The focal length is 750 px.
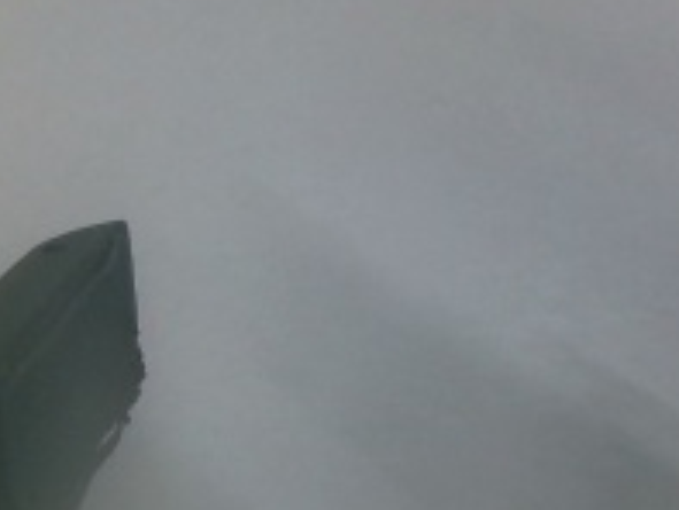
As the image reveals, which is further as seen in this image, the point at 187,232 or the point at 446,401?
the point at 187,232

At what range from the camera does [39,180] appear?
0.160 meters

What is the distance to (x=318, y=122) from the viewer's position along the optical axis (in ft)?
0.520

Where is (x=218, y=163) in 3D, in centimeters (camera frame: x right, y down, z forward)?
(-2.5, -1.9, 15.7)

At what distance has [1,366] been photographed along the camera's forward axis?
0.066 meters

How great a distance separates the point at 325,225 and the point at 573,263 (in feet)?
0.156

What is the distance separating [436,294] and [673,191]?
0.166ft

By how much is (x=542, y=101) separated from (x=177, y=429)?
3.81 inches

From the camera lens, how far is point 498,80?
6.23 inches

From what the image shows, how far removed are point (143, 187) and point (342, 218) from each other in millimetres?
43

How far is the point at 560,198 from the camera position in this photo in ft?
0.474

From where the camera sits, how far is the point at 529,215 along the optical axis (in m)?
0.144

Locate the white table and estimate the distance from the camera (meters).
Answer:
[491, 60], 0.161 meters

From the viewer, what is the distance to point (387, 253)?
5.65 inches

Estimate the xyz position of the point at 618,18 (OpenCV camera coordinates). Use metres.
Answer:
(0.062, -0.053, 0.162)

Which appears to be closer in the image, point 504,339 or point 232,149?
point 504,339

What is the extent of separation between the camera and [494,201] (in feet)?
0.478

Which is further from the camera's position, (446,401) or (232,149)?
(232,149)
